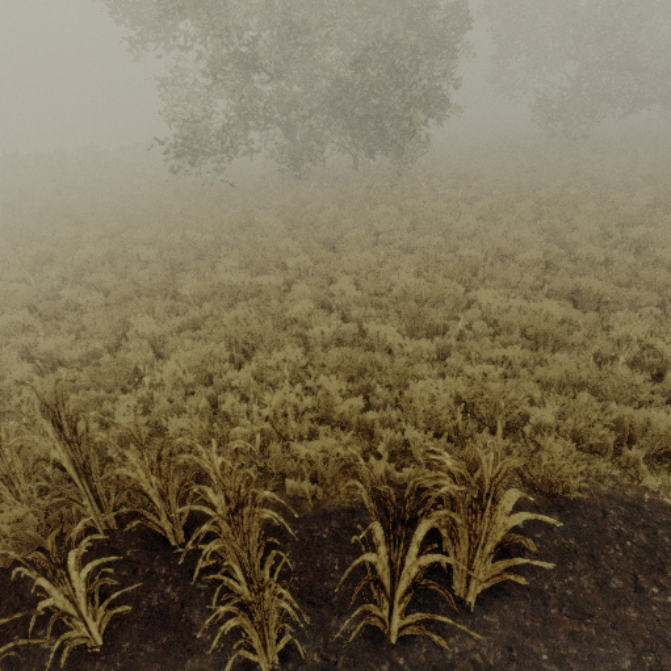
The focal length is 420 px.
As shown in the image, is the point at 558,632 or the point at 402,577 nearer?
the point at 402,577

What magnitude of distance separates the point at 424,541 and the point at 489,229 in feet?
33.6

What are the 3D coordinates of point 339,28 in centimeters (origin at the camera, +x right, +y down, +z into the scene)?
(13, -1069, 1393)

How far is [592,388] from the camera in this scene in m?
6.03

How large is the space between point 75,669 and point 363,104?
17.4 meters

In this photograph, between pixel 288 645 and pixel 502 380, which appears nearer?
pixel 288 645

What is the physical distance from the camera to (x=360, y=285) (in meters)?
9.20

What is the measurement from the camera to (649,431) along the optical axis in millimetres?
4859

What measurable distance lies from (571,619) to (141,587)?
3776 millimetres

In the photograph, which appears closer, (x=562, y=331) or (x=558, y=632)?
(x=558, y=632)

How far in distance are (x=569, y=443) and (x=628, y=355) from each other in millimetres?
2736

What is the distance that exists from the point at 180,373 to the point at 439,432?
12.1 feet

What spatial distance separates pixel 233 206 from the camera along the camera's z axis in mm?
16214

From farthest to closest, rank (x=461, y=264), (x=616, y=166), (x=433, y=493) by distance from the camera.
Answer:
(x=616, y=166) → (x=461, y=264) → (x=433, y=493)

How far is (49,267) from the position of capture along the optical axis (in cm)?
1036

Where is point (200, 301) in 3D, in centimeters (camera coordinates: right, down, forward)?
(-296, -77, 904)

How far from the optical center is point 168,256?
10.8m

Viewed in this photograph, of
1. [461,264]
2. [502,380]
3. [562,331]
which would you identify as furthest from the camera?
[461,264]

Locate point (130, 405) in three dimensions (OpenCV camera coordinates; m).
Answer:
(-2.83, 0.94, 5.78)

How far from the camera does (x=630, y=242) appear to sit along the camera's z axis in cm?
1076

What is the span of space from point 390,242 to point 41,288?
8.91 metres

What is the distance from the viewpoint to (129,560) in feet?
13.8

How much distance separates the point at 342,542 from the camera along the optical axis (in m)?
4.33
